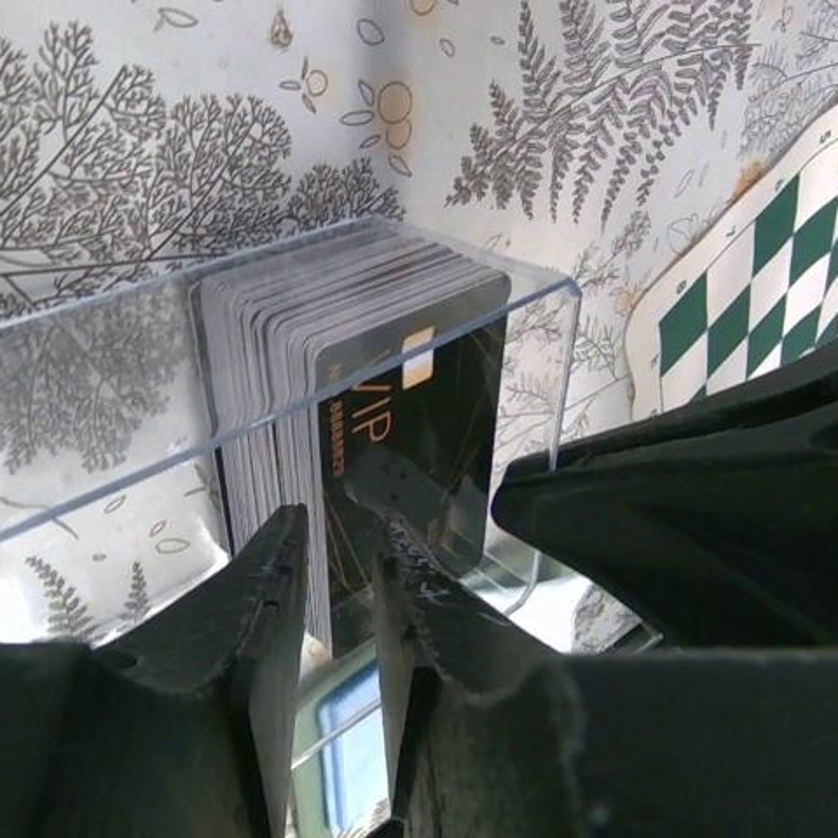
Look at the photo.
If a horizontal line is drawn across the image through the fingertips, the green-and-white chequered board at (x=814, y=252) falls above it.
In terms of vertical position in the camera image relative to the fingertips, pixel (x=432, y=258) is further up.
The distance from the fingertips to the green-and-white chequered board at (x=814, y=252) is 36.9 centimetres.
